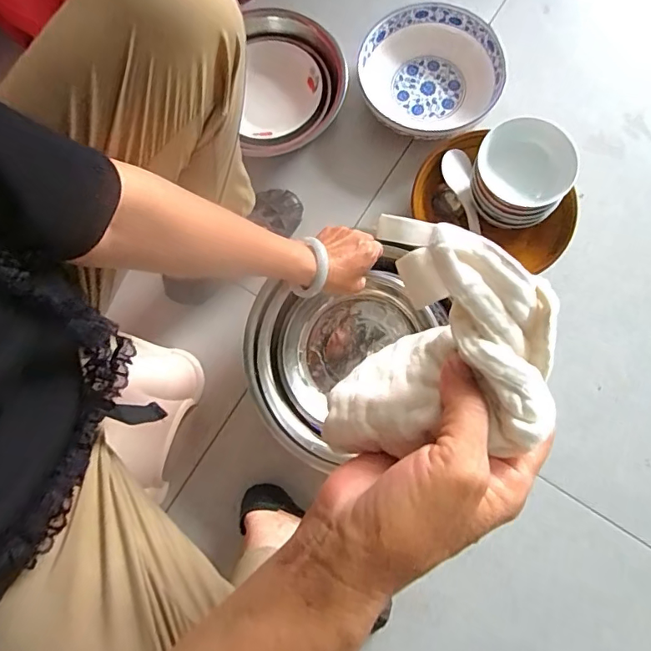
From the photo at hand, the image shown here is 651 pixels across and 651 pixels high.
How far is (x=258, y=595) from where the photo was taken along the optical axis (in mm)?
234

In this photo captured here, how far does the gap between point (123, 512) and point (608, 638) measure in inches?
24.85

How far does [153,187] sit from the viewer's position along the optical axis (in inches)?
16.07

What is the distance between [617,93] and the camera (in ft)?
2.51

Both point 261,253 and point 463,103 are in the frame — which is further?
point 463,103

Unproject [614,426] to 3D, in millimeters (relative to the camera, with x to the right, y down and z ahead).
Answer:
(428, 148, 692)

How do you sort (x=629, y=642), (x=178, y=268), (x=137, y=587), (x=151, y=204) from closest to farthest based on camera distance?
(x=137, y=587), (x=151, y=204), (x=178, y=268), (x=629, y=642)

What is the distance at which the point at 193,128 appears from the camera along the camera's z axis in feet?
1.40

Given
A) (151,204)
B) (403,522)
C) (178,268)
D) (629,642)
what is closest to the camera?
(403,522)

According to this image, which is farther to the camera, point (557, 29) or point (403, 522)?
point (557, 29)

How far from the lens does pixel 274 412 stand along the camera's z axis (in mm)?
640

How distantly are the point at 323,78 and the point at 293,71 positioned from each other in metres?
0.05

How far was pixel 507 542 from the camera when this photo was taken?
663 mm

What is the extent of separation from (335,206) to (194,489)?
1.578 ft

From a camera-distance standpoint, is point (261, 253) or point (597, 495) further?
point (597, 495)

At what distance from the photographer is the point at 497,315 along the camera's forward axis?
204 mm

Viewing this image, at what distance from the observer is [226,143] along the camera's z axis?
493 millimetres

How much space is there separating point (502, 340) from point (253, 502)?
0.54 metres

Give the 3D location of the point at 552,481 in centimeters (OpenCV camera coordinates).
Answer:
(32.6, 22.2, 68.4)

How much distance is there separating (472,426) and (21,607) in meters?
0.34

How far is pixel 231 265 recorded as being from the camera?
483 millimetres

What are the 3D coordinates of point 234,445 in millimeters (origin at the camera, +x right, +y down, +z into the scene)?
(-133, 176, 748)

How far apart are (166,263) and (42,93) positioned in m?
0.17
